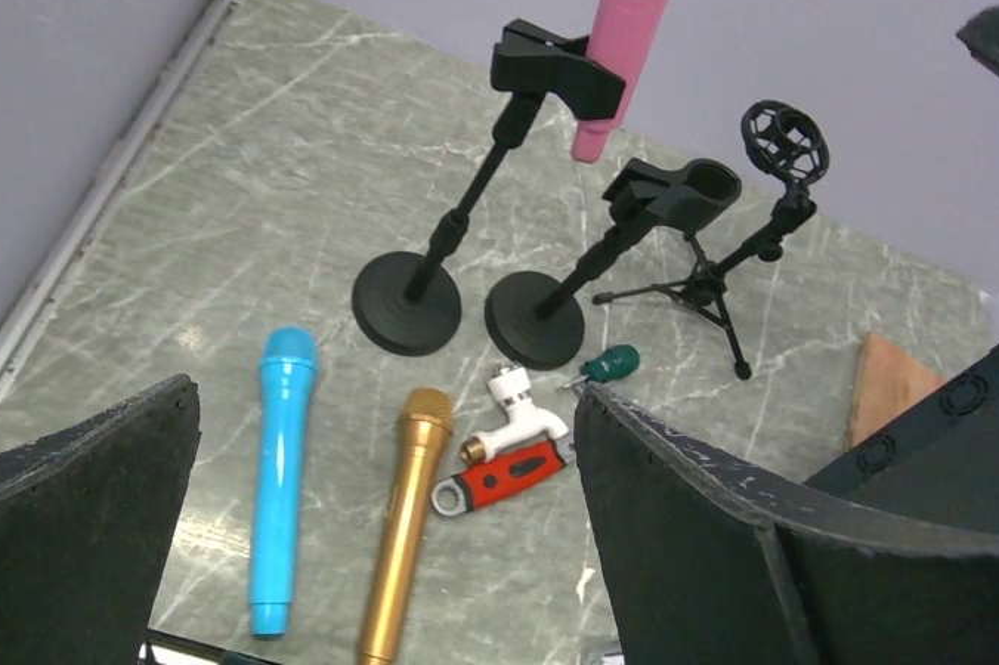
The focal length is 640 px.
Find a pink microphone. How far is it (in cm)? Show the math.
Pixel: (625, 18)
Edges: (589, 44), (643, 63)
Size in the image = sqrt((643 - 589)^2 + (63 - 44)^2) = 57 px
Physical size ≈ 3.1 cm
Depth = focal length * physical size / size in the image = 640 * 3.1 / 57 = 34.8 cm
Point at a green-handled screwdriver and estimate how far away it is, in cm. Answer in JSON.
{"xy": [612, 365], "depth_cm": 64.0}
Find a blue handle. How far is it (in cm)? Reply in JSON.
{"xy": [287, 368], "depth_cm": 51.9}
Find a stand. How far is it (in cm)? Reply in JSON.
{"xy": [404, 299], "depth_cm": 61.5}
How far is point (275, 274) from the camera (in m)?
0.606
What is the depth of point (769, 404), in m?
0.715
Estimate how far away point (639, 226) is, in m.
0.467
